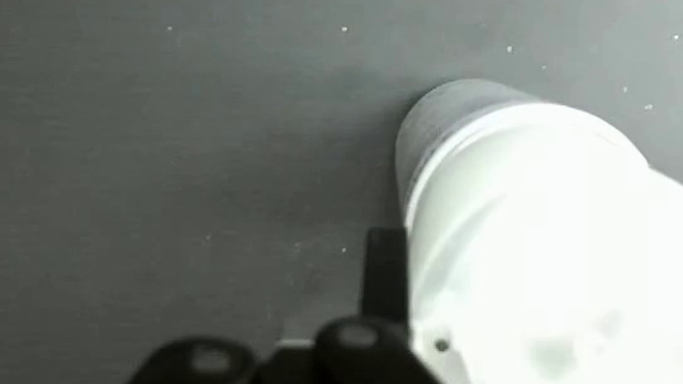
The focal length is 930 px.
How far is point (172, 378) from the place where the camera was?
0.368 feet

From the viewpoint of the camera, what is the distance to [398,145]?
0.353 meters

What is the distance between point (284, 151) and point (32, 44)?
0.106 m

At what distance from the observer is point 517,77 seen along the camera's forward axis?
0.368 metres

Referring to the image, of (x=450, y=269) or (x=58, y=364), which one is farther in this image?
(x=58, y=364)

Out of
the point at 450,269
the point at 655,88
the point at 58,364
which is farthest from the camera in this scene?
the point at 58,364

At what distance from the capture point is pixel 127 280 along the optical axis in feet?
1.274

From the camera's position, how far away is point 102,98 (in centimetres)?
37.6

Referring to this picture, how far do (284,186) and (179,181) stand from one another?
0.138ft

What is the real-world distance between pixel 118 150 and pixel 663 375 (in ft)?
0.876

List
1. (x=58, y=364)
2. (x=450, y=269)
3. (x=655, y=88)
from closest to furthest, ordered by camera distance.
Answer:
(x=450, y=269) < (x=655, y=88) < (x=58, y=364)

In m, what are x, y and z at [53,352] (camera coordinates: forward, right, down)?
(0.395, -0.118, 0.066)

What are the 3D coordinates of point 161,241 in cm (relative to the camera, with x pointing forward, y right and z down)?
(38.5, -7.3, 2.0)

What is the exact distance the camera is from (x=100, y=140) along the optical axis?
379 millimetres

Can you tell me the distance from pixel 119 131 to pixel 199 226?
49 millimetres

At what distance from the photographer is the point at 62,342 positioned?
0.394 metres

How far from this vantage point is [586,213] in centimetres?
16.1

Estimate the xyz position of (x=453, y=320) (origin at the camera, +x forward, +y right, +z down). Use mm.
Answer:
(163, 20, 23)

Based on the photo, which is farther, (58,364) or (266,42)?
(58,364)

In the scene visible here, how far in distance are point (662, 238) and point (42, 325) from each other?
0.297 meters

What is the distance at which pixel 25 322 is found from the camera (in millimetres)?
393

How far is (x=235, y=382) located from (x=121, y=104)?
0.920 ft
